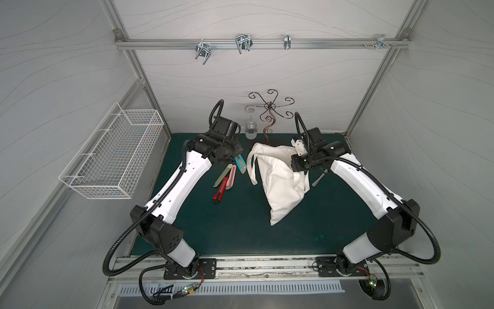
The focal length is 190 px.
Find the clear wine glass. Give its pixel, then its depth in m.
(250, 128), 0.970 m
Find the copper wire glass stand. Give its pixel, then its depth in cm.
(267, 115), 85.5 cm
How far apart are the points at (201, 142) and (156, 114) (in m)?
0.387
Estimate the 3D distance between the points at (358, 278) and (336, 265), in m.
0.102
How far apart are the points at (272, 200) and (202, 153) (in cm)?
43.2
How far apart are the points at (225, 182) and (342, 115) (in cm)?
82.1
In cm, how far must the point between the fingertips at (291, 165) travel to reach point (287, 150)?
7.1
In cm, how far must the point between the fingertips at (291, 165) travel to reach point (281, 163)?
8.2
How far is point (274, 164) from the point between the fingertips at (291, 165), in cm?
10.5
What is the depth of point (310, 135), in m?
0.624
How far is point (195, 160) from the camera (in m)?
0.487
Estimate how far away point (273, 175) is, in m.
0.767
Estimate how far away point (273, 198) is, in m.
0.808
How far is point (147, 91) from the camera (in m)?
0.986
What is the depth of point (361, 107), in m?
1.097
